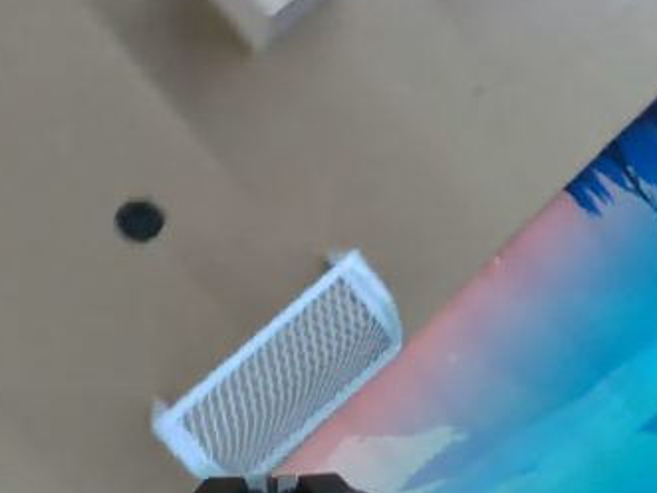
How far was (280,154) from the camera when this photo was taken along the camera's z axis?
440mm

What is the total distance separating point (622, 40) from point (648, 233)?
9.9 centimetres

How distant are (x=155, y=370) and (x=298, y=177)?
0.117 m

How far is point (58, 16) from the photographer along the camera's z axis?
0.426 m

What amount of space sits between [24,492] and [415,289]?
0.700ft

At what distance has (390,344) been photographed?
0.437 m

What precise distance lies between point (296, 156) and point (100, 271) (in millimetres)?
111

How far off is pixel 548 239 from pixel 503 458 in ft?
0.373

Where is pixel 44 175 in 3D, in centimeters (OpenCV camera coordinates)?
(-13.6, -3.4, 42.3)

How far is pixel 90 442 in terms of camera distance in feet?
1.392

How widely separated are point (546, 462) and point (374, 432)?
3.59 inches

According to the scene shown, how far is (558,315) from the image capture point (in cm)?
46.7

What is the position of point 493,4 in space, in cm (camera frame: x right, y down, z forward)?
(8.2, -12.1, 45.7)

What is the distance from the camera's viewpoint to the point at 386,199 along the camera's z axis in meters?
0.449

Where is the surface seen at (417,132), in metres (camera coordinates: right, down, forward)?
(0.044, -0.057, 0.451)

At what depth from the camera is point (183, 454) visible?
38.9 cm

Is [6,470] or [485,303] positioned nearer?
[6,470]

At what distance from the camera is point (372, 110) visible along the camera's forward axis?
44.8cm

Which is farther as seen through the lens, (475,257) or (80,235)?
(475,257)

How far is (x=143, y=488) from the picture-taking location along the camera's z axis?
42.8cm

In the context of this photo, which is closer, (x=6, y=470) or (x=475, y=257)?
(x=6, y=470)
